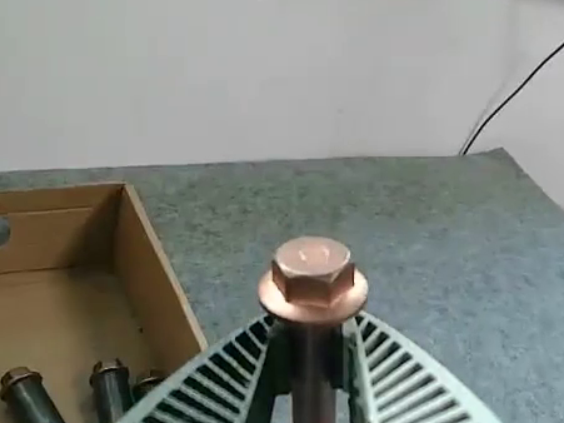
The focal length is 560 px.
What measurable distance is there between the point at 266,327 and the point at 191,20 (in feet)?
1.174

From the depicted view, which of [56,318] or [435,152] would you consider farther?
[435,152]

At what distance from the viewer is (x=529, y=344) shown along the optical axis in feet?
1.468

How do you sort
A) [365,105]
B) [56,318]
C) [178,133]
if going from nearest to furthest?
1. [56,318]
2. [178,133]
3. [365,105]

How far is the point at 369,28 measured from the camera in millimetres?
507

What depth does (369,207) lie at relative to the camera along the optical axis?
0.555m

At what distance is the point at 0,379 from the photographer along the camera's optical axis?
12.44 inches

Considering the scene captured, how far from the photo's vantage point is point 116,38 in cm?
41.5

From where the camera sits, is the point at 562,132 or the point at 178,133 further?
the point at 562,132

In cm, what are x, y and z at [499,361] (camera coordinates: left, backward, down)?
(-16.9, -42.4, 11.6)

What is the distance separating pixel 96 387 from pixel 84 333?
56mm

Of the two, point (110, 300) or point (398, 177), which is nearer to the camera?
point (110, 300)

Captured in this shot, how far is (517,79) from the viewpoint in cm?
65.0

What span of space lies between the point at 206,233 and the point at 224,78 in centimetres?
12.9

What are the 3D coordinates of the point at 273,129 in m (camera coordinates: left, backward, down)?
(0.008, -0.534, -0.077)

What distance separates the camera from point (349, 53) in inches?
20.26

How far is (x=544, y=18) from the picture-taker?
0.601 meters

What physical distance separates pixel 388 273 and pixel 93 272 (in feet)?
0.769

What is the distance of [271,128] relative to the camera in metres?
0.532

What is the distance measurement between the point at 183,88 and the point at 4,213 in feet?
0.578

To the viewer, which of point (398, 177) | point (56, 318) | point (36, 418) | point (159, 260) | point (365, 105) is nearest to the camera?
point (36, 418)

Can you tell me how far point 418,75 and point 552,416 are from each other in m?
0.345

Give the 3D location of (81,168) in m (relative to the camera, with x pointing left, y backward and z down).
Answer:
(0.160, -0.471, -0.034)
